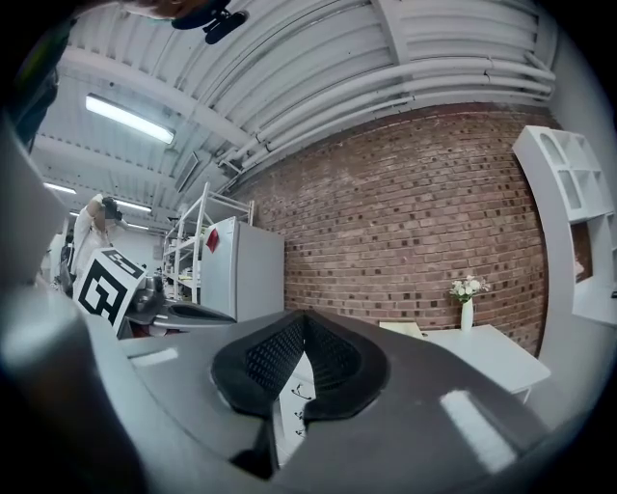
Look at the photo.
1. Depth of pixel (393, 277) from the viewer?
87.5 cm
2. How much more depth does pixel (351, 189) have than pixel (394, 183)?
17.8 cm
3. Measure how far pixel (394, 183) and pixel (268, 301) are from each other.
131.6 cm
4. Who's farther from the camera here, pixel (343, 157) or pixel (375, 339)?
Pixel (343, 157)
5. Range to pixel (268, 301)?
107.4 cm
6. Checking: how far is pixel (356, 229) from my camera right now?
106.3 cm
